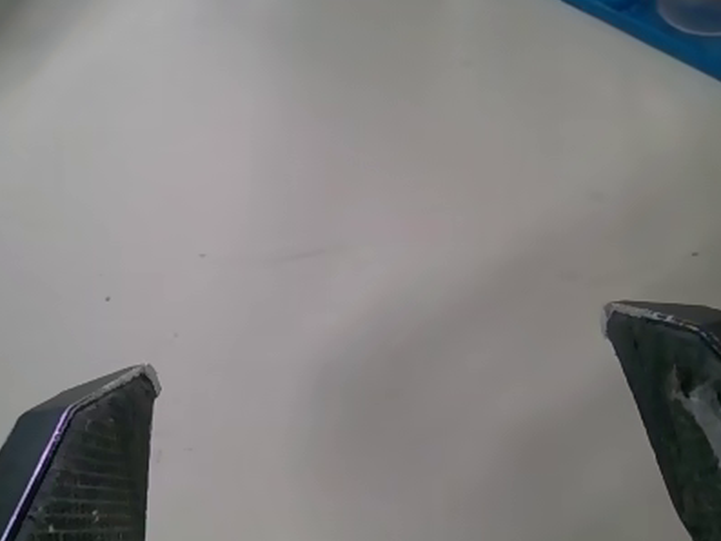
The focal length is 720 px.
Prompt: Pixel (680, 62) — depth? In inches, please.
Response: about 6.8 inches

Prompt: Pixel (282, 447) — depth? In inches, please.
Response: about 5.8 inches

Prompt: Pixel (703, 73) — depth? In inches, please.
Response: about 6.5 inches

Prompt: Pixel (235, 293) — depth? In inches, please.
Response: about 7.0 inches

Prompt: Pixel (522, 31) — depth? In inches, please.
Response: about 7.6 inches

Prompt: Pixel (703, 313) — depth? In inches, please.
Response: about 3.3 inches

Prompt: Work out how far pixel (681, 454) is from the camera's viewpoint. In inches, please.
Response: about 3.3 inches

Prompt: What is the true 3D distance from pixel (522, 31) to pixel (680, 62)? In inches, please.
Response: about 1.6 inches

